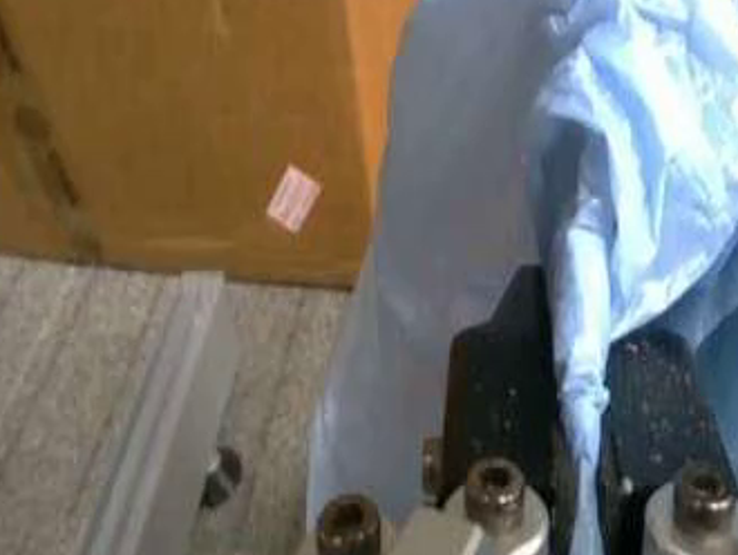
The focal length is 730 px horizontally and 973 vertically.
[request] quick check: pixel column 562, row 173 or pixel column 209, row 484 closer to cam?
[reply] Pixel column 562, row 173.
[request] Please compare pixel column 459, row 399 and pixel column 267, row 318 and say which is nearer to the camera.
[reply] Pixel column 459, row 399.
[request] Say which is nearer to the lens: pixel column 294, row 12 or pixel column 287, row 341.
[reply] Pixel column 294, row 12.
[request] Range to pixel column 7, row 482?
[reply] 23.1 in.
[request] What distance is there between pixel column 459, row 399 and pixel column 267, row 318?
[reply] 21.8 in.
